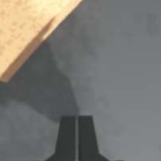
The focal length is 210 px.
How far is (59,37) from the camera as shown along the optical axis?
6.33 inches

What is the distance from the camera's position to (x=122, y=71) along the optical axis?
0.166 meters

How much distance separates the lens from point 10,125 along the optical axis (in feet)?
0.496

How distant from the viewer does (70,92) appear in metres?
0.159

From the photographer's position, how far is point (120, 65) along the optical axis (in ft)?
0.545

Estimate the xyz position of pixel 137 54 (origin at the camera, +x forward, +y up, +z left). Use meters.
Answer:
(0.169, 0.021, -0.048)

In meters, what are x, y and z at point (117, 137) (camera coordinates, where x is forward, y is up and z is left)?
(0.162, -0.045, -0.030)

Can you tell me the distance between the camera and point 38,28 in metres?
0.128

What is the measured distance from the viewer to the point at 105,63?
16.4 centimetres

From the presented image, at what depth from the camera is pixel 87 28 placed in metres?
0.164

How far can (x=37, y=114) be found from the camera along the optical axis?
15.5 centimetres

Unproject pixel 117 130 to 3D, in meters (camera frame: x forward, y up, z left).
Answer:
(0.162, -0.040, -0.030)
